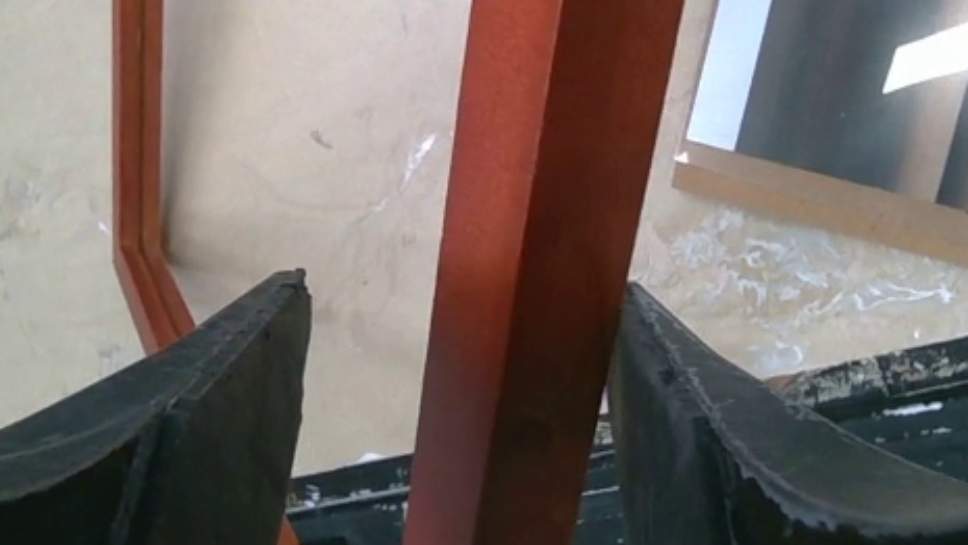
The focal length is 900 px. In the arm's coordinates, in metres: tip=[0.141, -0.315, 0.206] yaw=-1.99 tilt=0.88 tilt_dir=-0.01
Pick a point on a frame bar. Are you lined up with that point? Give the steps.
Frame bar: pixel (567, 61)
Going straight down, the gripper lands at: (457, 298)
Gap right in the picture ≈ 0.029 m
Gap up in the picture ≈ 0.037 m
Picture right, in the arm's axes = (cos(yaw), sin(yaw)) = (cos(-1.99), sin(-1.99)) = (-0.407, -0.913)
Picture up, in the arm's axes = (-sin(yaw), cos(yaw)) = (0.913, -0.407)
Move = gap right × picture right + gap up × picture up = 0.029 × (-0.407, -0.913) + 0.037 × (0.913, -0.407) = (0.022, -0.042) m
Goal = tip + move = (0.141, -0.315) + (0.022, -0.042) = (0.163, -0.357) m
Distance to move = √(0.022² + (-0.042)²) = 0.047 m
Lined up (within 0.02 m)? 0.047 ≥ 0.02, so no
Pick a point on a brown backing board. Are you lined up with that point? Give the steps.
Brown backing board: pixel (964, 238)
Going straight down, the gripper lands at: (457, 298)
Gap right in the picture ≈ 0.081 m
Gap up in the picture ≈ -0.008 m, after correcting for the viewing angle (in raw pixels, the point is above the landing spot)
Picture right, in the arm's axes = (cos(yaw), sin(yaw)) = (cos(-1.99), sin(-1.99)) = (-0.407, -0.913)
Picture up, in the arm's axes = (-sin(yaw), cos(yaw)) = (0.913, -0.407)
Move = gap right × picture right + gap up × picture up = 0.081 × (-0.407, -0.913) + (-0.008) × (0.913, -0.407) = (-0.040, -0.071) m
Goal = tip + move = (0.141, -0.315) + (-0.040, -0.071) = (0.101, -0.386) m
Distance to move = √((-0.040)² + (-0.071)²) = 0.081 m
Lined up (within 0.02 m)? 0.081 ≥ 0.02, so no
